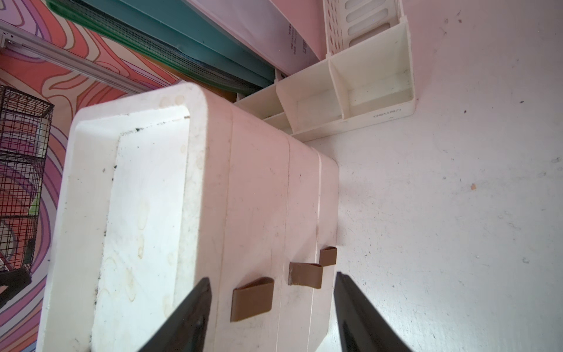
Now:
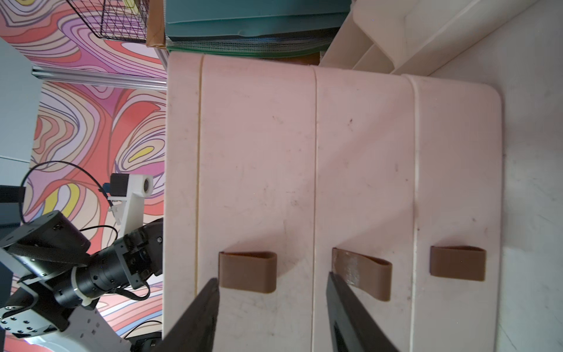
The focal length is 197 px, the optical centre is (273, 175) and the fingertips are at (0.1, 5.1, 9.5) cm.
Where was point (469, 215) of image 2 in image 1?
[330, 229]
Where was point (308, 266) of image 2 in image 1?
[279, 280]
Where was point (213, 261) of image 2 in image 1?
[228, 300]
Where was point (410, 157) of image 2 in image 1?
[317, 199]
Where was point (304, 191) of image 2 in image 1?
[281, 225]
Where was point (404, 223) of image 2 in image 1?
[313, 238]
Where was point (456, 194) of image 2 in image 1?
[327, 221]
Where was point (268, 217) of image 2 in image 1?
[263, 248]
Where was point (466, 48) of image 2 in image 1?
[324, 136]
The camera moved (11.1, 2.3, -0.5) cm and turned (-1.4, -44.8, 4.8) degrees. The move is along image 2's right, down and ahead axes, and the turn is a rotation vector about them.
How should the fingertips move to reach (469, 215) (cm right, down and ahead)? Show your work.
Match in image 1: (330, 229)
Lens distortion: small
With the camera's turn undone = (330, 229) rotated by (1.4, 44.8, -4.8) degrees = (637, 254)
Disparity in x = 637 - 469 = 168 px
Pixels from centre = 637 - 273 = 364 px
Depth = (focal length × move right - pixels from centre × move ahead) / disparity = (197 × 11.1 - 364 × (-0.5)) / 168 = (2186.7 - (-182)) / 168 = 2368.7 / 168 = 14.1 cm
Right of the camera ≈ 14.1 cm
Down from the camera ≈ 2.6 cm
Offset = (right, down, depth) - fingertips = (14.1, 2.6, 14.1) - (0.1, 5.1, 9.5) = (14.0, -2.5, 4.6) cm
Would closing now pinch that exact spot? no
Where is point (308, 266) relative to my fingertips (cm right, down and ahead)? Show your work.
Match in image 1: (279, 280)
Lens distortion: small
With the camera's turn undone = (279, 280) rotated by (1.4, 44.8, -4.8) degrees = (495, 312)
Disparity in x = 495 - 308 = 187 px
Pixels from centre = 495 - 273 = 222 px
Depth = (focal length × move right - pixels from centre × move ahead) / disparity = (197 × 11.1 - 222 × (-0.5)) / 187 = (2186.7 - (-111)) / 187 = 2297.7 / 187 = 12.3 cm
Right of the camera ≈ 2.2 cm
Down from the camera ≈ 5.3 cm
Offset = (right, down, depth) - fingertips = (2.2, 5.3, 12.3) - (0.1, 5.1, 9.5) = (2.1, 0.2, 2.8) cm
Would closing now pinch that exact spot? no
